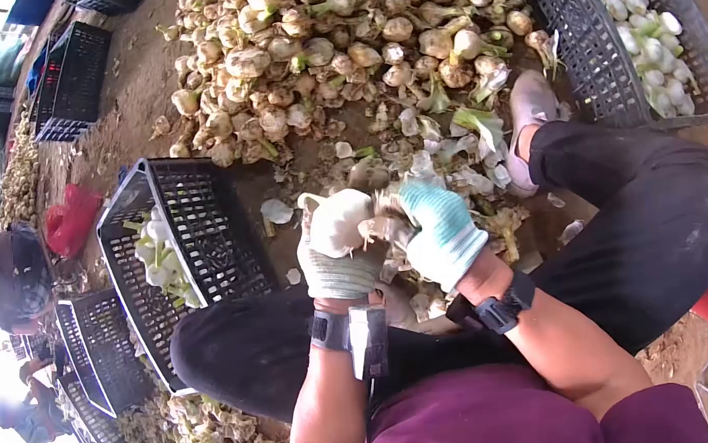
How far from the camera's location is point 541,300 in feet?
0.776

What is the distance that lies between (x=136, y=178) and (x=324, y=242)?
0.510m

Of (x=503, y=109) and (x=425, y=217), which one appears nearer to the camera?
(x=425, y=217)

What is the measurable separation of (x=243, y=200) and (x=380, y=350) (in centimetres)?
56.0

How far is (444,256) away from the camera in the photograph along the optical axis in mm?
251

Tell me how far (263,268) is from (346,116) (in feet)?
1.227

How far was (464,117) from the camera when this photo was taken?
532 mm

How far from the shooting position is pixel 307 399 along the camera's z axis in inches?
11.36

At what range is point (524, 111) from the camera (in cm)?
46.5

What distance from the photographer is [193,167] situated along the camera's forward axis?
1.970 feet

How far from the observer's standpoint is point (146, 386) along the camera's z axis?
2.996 ft

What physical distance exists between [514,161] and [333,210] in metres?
0.359

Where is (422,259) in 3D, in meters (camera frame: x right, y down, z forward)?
(0.058, 0.032, 0.263)

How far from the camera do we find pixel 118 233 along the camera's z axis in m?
0.626

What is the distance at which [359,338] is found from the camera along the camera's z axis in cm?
27.0

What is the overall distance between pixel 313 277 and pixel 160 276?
526 mm

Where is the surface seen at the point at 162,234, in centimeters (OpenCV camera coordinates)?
(-42.3, 2.0, 60.4)

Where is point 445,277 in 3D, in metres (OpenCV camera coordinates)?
(0.076, 0.046, 0.254)

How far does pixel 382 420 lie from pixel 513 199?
18.44 inches
